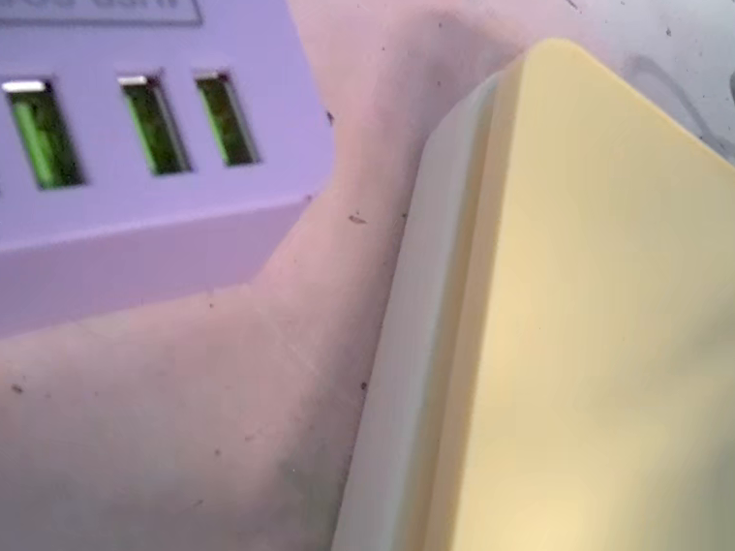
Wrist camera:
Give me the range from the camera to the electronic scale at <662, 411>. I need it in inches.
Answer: 4.5 inches.
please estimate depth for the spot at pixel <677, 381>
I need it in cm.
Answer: The depth is 11.9 centimetres.
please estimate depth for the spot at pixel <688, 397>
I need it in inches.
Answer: The camera is 4.7 inches from the spot at pixel <688, 397>.
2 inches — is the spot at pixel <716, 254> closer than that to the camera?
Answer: no
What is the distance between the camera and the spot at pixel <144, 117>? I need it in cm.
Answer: 9.1 centimetres from the camera.
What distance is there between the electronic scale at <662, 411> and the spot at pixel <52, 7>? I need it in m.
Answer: Roughly 0.109 metres.
